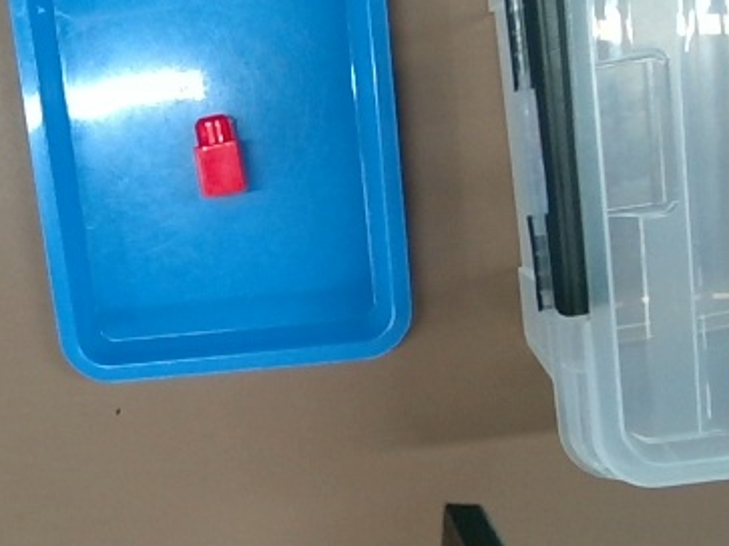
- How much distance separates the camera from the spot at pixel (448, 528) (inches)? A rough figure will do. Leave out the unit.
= 6
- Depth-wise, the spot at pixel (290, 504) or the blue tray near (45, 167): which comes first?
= blue tray near (45, 167)
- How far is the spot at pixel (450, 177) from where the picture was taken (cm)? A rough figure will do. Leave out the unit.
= 60
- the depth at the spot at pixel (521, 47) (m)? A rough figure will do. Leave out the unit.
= 0.43
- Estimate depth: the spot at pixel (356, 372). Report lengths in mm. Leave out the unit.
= 616
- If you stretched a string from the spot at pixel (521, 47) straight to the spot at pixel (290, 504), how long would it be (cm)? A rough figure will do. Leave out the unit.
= 40
